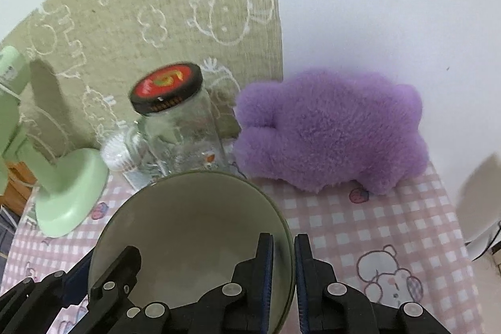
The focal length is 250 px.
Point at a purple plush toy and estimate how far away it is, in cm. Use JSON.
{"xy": [315, 129], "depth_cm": 23.5}
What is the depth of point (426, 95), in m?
0.29
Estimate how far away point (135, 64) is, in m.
0.25
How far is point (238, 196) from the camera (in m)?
0.14
